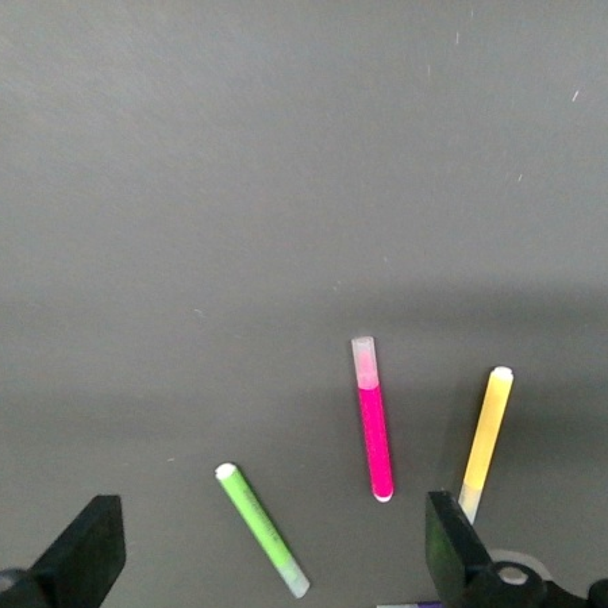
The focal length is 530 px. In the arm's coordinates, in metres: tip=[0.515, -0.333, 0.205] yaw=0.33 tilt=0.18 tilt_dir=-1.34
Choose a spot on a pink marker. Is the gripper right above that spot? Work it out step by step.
Pink marker: pixel (373, 419)
Spot straight below the gripper: (300, 334)
Gap right in the picture ≈ 0.053 m
Gap up in the picture ≈ -0.062 m
Picture right, in the arm's axes = (cos(yaw), sin(yaw)) = (cos(0.33), sin(0.33)) = (0.946, 0.324)
Picture up, in the arm's axes = (-sin(yaw), cos(yaw)) = (-0.324, 0.946)
Move = gap right · picture right + gap up · picture up = 0.053 · (0.946, 0.324) + (-0.062) · (-0.324, 0.946) = (0.070, -0.041) m
Goal = tip + move = (0.515, -0.333) + (0.070, -0.041) = (0.585, -0.374) m
Distance to move = √(0.070² + (-0.041)²) = 0.081 m
Lined up (within 0.02 m)? 0.081 ≥ 0.02, so no
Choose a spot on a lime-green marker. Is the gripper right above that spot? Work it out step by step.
Lime-green marker: pixel (261, 530)
Spot straight below the gripper: (300, 334)
Gap right in the picture ≈ -0.035 m
Gap up in the picture ≈ -0.158 m
Picture right, in the arm's axes = (cos(yaw), sin(yaw)) = (cos(0.33), sin(0.33)) = (0.946, 0.324)
Picture up, in the arm's axes = (-sin(yaw), cos(yaw)) = (-0.324, 0.946)
Move = gap right · picture right + gap up · picture up = -0.035 · (0.946, 0.324) + (-0.158) · (-0.324, 0.946) = (0.018, -0.161) m
Goal = tip + move = (0.515, -0.333) + (0.018, -0.161) = (0.533, -0.494) m
Distance to move = √(0.018² + (-0.161)²) = 0.162 m
Lined up (within 0.02 m)? 0.162 ≥ 0.02, so no
